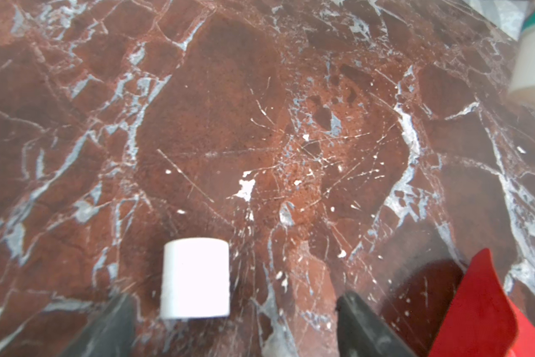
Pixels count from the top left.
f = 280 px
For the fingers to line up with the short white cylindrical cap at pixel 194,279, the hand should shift 13 mm left.
